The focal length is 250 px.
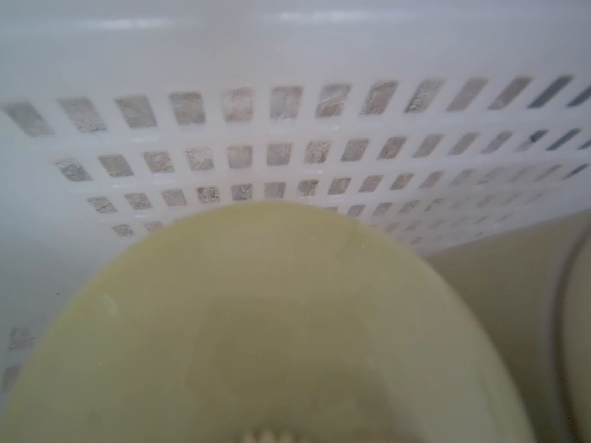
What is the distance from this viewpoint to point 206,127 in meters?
0.065

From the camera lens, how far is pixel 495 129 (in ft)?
0.281

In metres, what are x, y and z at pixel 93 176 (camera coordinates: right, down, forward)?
(-0.056, -0.012, 0.063)

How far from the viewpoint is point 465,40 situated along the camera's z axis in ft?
0.209

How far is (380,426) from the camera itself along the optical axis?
3.30 inches

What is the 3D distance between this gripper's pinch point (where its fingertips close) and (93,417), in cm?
5.5

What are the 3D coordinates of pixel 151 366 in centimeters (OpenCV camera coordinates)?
(-3.7, 3.5, 5.9)

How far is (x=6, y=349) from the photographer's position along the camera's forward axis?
0.066m

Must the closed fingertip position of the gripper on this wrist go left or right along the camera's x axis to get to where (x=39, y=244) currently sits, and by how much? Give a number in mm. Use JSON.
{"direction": "left", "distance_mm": 66}

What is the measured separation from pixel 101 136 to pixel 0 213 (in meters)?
0.036

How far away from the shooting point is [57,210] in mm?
64

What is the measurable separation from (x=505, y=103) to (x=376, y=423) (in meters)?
0.100

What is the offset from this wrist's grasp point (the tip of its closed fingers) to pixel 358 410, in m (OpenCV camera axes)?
(0.028, -0.006, -0.026)

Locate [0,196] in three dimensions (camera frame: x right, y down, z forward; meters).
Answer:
(-0.079, -0.007, 0.057)

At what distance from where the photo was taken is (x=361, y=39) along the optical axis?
6.0 centimetres

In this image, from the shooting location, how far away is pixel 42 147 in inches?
2.19

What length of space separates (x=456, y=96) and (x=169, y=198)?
0.086 m

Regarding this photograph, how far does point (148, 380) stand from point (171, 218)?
52 mm

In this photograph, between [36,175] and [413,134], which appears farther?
[413,134]

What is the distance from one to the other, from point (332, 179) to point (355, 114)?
0.018 m

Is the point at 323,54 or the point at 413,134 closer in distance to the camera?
the point at 323,54

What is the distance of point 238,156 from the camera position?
0.071m

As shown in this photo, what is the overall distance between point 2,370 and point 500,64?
6.45 inches

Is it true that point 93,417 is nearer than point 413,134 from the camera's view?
Yes
